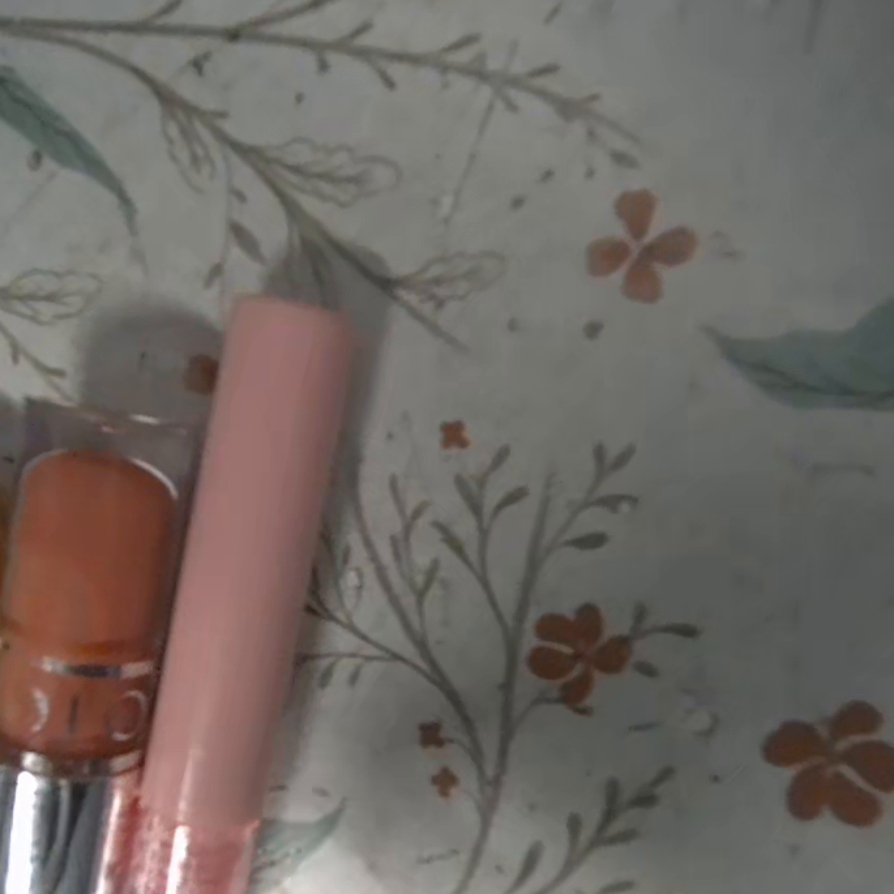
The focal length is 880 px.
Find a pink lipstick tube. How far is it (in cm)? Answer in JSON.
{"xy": [289, 345], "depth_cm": 10.7}
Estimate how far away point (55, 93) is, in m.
0.121
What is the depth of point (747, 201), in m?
0.109
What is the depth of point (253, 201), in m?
0.119
